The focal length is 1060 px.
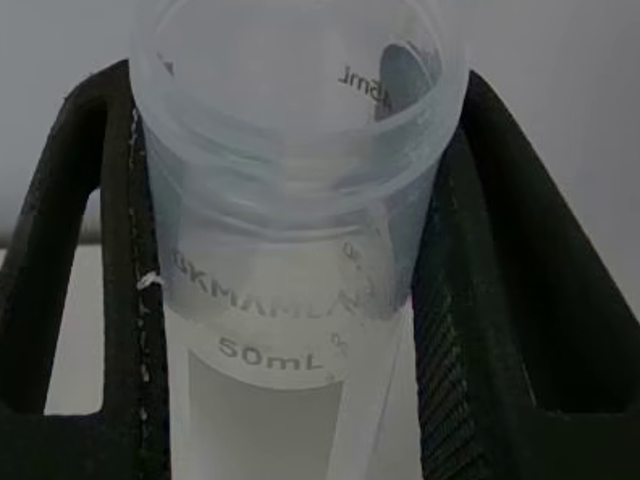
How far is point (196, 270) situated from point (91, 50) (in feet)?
0.64

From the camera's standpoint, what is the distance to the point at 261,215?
0.13 metres

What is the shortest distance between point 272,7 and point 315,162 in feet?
0.11

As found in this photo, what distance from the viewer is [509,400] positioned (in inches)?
4.23

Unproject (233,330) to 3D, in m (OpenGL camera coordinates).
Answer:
(-0.012, -0.012, -0.148)

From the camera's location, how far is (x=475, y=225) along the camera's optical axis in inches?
5.02

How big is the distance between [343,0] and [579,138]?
0.410ft

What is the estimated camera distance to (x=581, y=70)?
0.25 metres

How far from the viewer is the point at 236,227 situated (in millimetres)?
133

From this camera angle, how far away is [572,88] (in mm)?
257

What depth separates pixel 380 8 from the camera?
0.15 metres

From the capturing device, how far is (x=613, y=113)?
9.42 inches

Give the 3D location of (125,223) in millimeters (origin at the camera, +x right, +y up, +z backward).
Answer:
(-24, 2, -128)

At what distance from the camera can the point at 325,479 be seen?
18.0 cm

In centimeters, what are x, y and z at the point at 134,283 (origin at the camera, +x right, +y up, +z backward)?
(-2.2, -0.5, -12.1)

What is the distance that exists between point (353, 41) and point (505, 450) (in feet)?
0.22
